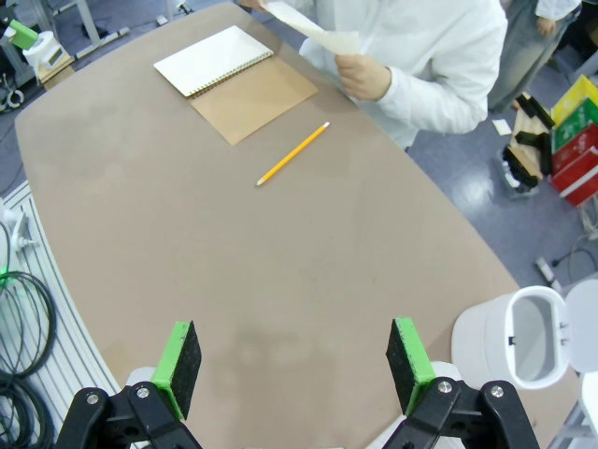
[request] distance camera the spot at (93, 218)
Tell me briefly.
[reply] It's about 47.6 cm away.
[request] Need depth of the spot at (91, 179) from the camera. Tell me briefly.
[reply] Approximately 50.0 cm.
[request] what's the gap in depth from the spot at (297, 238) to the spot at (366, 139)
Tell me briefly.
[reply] The spot at (366, 139) sits 7.9 cm further back.
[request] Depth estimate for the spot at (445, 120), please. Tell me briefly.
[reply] Roughly 57.8 cm.
